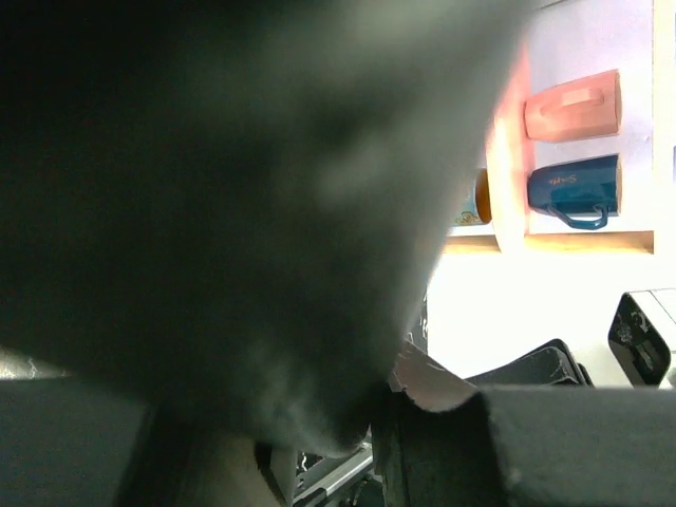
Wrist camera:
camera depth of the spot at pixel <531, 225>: 615mm
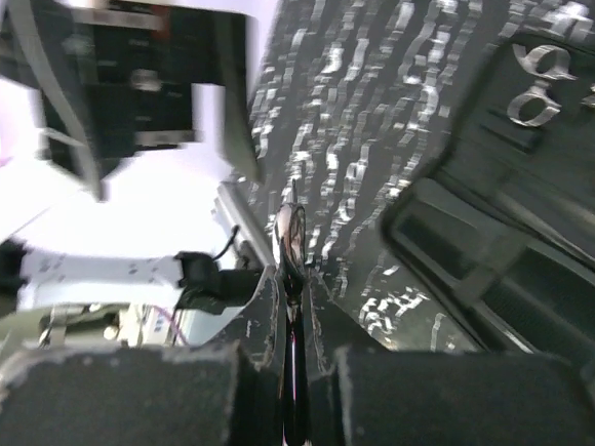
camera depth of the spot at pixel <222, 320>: 826mm
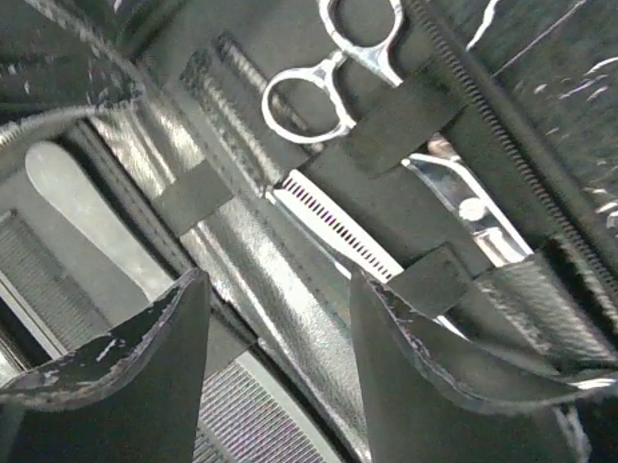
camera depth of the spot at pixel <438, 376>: 75mm
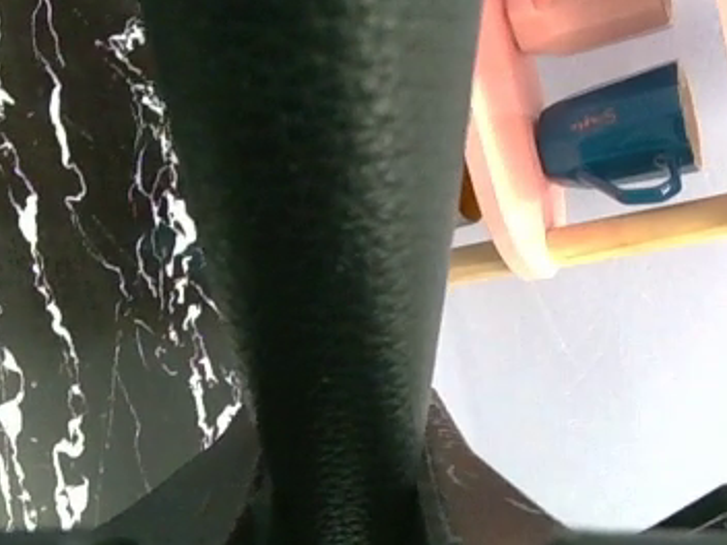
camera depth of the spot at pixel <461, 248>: 652mm
